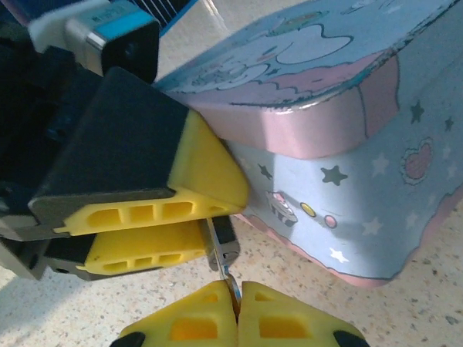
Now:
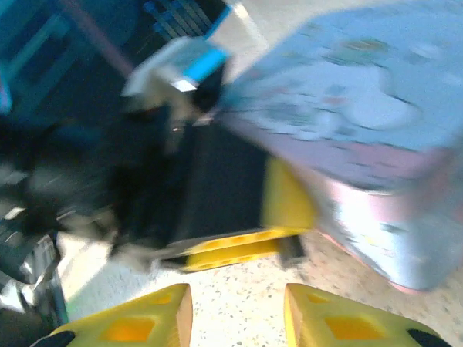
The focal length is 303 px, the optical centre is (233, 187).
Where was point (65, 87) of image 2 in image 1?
hidden
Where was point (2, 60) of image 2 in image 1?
out of view
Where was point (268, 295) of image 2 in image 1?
hidden
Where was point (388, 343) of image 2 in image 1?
on the gripper
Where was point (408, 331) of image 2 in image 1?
on the gripper
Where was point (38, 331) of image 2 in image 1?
out of view
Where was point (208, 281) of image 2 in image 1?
[152, 286]
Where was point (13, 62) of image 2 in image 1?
out of view
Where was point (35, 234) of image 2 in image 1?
out of view
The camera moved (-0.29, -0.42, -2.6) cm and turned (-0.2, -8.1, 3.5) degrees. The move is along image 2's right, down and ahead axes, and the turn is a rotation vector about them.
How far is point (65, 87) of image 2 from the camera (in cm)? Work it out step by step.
Same point in image 1: hidden, so can't triangulate
Estimated depth ≈ 61.4 cm
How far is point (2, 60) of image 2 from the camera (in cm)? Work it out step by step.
Same point in image 1: out of view, so can't triangulate
Estimated depth ≈ 54.8 cm
